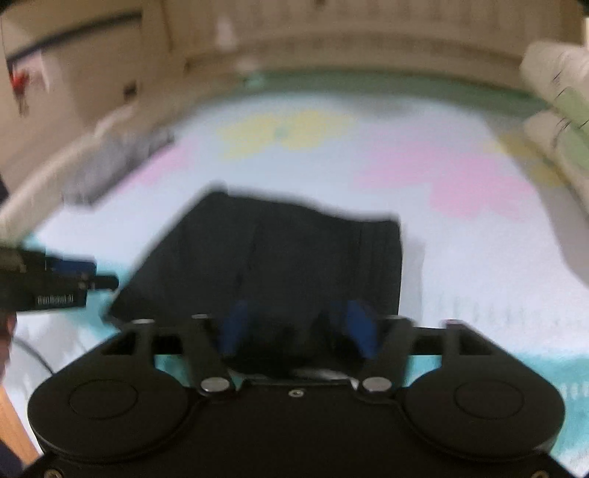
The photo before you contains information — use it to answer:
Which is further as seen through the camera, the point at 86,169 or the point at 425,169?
the point at 86,169

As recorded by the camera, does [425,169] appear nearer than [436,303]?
No

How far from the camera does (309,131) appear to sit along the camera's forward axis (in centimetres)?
57.9

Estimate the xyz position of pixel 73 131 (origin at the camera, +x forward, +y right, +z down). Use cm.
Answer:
(74.5, -87.8, -45.1)

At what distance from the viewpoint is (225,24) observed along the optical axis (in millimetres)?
943

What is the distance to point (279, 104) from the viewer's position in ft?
2.528

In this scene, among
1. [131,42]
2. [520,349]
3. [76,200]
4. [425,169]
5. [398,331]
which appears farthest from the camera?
[131,42]

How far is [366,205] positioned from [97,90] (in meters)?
1.186

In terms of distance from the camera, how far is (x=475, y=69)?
2.406 feet

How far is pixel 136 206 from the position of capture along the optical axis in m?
0.458

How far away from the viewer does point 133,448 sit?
0.033m

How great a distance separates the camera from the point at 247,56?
1.018 meters

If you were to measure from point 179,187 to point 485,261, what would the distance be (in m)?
0.502

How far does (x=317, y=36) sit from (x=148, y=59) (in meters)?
0.819

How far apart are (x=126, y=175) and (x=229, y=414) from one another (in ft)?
2.236

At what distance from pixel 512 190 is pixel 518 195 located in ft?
0.048

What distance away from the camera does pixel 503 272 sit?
0.252m

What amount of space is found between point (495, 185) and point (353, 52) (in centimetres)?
84.4

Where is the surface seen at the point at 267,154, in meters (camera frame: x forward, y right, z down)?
(0.517, -0.058, -0.177)

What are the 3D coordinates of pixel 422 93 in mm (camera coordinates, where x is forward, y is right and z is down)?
(761, 421, -513)

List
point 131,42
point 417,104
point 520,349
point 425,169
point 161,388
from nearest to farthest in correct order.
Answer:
1. point 161,388
2. point 520,349
3. point 425,169
4. point 417,104
5. point 131,42

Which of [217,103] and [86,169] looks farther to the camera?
[217,103]

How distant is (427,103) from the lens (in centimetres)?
69.2
